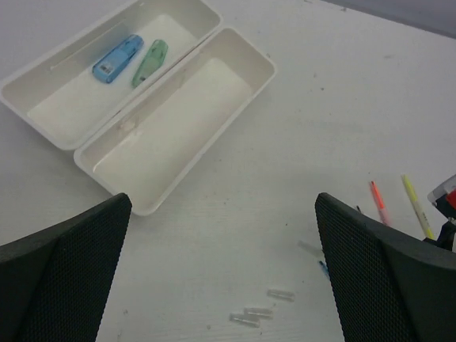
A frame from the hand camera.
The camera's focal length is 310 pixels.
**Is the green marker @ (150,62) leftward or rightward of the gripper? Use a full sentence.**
To line up with the green marker @ (150,62), the gripper must shift left.

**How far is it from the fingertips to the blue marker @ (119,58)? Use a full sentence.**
The blue marker @ (119,58) lies roughly 12.7 in from the fingertips.

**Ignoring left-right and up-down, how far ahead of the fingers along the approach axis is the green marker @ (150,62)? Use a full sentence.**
The axial distance from the jaws to the green marker @ (150,62) is 11.3 in.

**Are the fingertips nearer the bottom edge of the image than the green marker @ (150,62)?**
Yes.

